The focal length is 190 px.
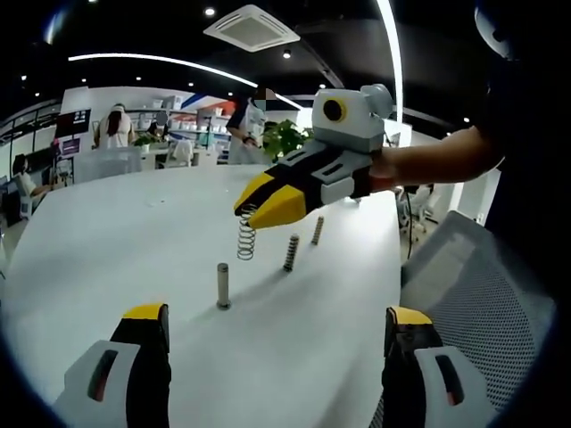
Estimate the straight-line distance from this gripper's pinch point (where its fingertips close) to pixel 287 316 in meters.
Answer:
0.096

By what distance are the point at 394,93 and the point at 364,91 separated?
15.793ft

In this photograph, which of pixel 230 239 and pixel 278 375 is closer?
pixel 278 375

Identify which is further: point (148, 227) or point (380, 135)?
point (148, 227)

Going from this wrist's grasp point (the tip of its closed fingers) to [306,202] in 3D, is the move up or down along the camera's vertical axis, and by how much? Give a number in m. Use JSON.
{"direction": "up", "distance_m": 0.073}

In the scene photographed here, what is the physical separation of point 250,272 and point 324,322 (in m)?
0.126

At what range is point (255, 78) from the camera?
157.97 inches

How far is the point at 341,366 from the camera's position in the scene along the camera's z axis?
136 mm

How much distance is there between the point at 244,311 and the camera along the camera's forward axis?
19.3 centimetres

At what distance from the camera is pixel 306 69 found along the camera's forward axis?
3342mm

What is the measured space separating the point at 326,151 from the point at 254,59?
14.914ft

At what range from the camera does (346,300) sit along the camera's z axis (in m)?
0.231

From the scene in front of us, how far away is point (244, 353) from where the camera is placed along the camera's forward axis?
0.468 ft

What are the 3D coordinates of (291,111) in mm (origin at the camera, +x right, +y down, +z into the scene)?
(287, -3340, 5120)

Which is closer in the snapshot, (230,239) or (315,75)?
(230,239)

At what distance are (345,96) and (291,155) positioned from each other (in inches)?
3.44

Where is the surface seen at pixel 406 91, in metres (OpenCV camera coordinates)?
(2.750, -2.857, 2.745)

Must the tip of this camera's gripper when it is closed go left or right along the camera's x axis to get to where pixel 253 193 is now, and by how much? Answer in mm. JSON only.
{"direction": "left", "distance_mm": 28}

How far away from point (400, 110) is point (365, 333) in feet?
16.036

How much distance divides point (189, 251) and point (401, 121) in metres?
5.172

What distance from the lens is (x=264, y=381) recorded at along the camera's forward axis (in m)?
0.118

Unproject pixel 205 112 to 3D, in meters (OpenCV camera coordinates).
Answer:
(-1.509, -2.134, 3.081)

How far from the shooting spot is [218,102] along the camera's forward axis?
429.4 centimetres

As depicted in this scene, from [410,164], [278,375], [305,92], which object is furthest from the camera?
[305,92]

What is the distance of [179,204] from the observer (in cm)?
46.2

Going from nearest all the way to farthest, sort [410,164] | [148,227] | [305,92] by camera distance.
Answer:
1. [410,164]
2. [148,227]
3. [305,92]

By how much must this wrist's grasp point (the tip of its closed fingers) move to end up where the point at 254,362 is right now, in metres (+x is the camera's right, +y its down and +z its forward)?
(-0.028, 0.070, 0.020)
